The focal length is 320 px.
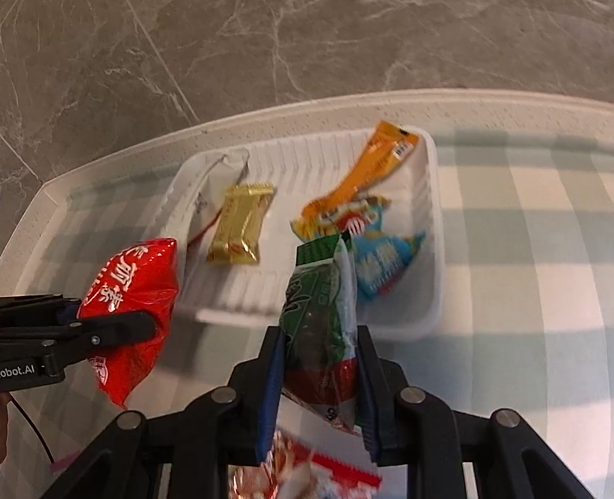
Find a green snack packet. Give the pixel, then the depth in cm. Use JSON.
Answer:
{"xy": [320, 310], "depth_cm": 10.8}

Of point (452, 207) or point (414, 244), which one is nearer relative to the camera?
point (414, 244)

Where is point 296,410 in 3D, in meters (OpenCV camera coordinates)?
(-0.007, 0.106, 0.193)

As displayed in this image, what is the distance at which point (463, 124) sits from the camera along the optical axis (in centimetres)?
25.6

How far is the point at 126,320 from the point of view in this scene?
142 mm

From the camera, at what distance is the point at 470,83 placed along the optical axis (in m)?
0.23

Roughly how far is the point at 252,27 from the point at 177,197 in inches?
7.82

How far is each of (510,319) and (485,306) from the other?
0.02 meters

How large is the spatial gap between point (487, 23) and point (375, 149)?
154 millimetres

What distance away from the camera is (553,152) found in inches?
9.50

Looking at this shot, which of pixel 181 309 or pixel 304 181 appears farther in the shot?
pixel 304 181

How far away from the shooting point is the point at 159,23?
230 mm

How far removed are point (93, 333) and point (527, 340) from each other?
25.1 cm

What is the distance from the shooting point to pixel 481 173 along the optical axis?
25.4 centimetres

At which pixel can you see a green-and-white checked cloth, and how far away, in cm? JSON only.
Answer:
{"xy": [575, 289], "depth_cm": 17.1}

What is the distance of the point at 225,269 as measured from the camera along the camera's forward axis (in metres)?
0.28

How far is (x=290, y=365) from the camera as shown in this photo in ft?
0.35

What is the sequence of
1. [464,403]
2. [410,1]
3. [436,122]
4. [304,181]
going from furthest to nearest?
[304,181]
[436,122]
[410,1]
[464,403]

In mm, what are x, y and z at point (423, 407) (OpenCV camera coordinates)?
(28, 39, 68)
